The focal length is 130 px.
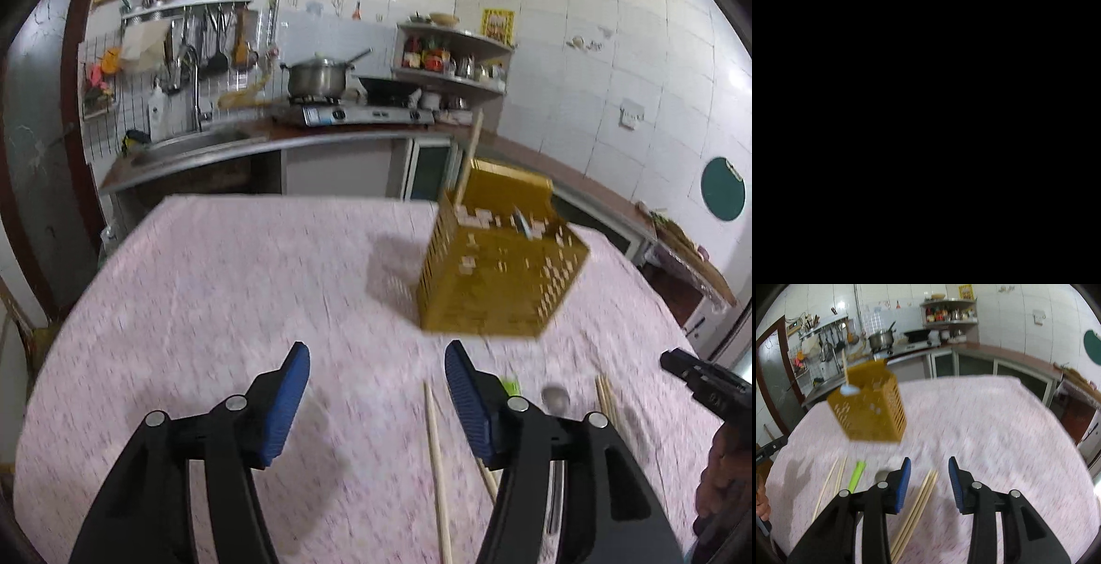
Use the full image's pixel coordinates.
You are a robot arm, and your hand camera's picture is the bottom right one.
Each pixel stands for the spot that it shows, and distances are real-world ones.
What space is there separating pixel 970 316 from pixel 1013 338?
62.6 cm

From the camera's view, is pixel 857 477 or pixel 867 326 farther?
pixel 867 326

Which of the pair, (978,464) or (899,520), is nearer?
(899,520)

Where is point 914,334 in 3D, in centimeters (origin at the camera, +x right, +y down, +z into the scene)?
(-15.6, -94.9, 112.5)

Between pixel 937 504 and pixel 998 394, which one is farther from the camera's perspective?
pixel 998 394

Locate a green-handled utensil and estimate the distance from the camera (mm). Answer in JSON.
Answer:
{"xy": [856, 474], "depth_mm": 218}

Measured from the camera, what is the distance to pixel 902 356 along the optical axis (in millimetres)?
1025

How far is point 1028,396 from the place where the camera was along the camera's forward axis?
363 mm

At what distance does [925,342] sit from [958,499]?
1.377 meters

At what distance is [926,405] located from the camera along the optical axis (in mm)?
381

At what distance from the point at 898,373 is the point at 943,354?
50.7cm

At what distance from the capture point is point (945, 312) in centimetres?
125.1

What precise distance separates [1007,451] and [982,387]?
28.1 centimetres

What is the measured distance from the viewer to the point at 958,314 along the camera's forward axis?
1.204 meters

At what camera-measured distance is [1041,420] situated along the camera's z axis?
275mm

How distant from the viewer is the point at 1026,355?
3.072 ft

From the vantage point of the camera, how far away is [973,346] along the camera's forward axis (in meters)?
1.168

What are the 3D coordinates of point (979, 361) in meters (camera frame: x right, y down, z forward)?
(0.475, -0.613, 1.099)
